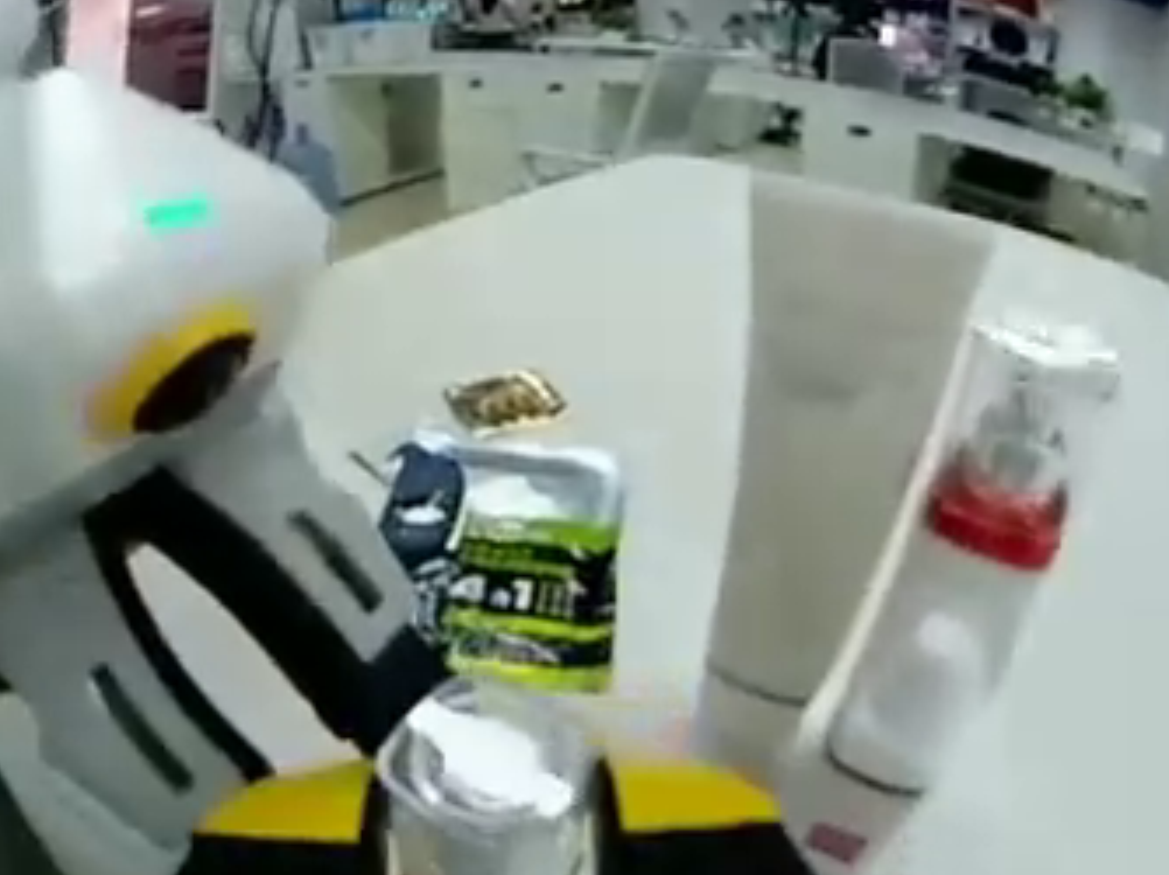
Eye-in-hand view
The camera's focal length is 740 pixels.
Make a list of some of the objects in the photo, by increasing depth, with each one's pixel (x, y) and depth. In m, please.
1. green and black package: [509, 547]; 0.328 m
2. gold snack packet: [505, 400]; 0.448 m
3. white office chair: [673, 82]; 1.806 m

